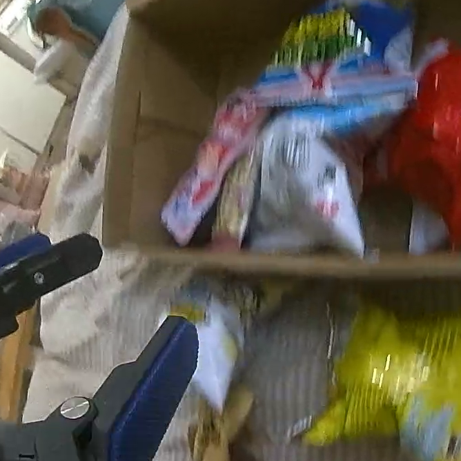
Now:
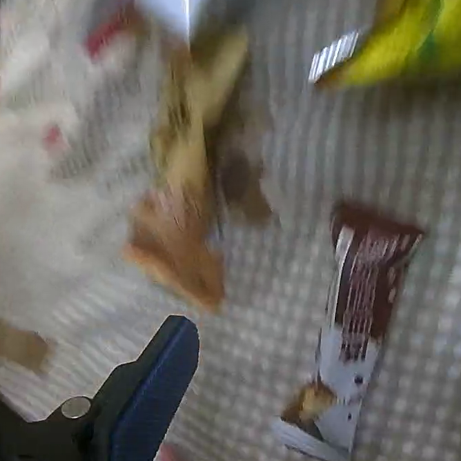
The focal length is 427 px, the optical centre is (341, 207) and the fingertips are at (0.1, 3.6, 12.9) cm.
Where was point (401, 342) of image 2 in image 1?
out of view
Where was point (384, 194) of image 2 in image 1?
out of view
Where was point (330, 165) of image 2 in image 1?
out of view
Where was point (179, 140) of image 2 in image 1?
[211, 446]
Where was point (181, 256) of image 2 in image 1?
out of view
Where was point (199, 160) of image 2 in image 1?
[225, 459]
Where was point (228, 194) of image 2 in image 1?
out of view
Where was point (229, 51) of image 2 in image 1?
[243, 402]
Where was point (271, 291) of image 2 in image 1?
out of view
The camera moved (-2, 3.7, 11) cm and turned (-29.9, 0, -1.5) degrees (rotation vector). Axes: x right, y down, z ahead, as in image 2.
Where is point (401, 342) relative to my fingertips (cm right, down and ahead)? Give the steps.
Match in image 1: out of view, so can't triangulate
Depth by eye ≈ 12.7 cm
Right of the camera ≈ 1.9 cm
Down from the camera ≈ 4.2 cm
From the fingertips = (right, down, depth) − fingertips = (1.9, 4.2, 12.7) − (0.1, 3.6, 12.9) = (1.8, 0.6, -0.2) cm
If I closed now, would that point be between the fingertips? yes
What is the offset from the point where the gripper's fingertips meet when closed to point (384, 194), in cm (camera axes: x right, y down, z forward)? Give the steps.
Match in image 1: out of view, so can't triangulate
Depth by eye ≈ 13.3 cm
Right of the camera = (x − centre x) × depth ÷ focal length = (384 − 341) × 13.3 ÷ 427 = 1.3 cm
Down from the camera = (y − centre y) × depth ÷ focal length = (194 − 207) × 13.3 ÷ 427 = -0.4 cm
From the fingertips = (right, down, depth) − fingertips = (1.3, -0.4, 13.3) − (0.1, 3.6, 12.9) = (1.2, -4.0, 0.4) cm
If I closed now, would that point be between the fingertips? no
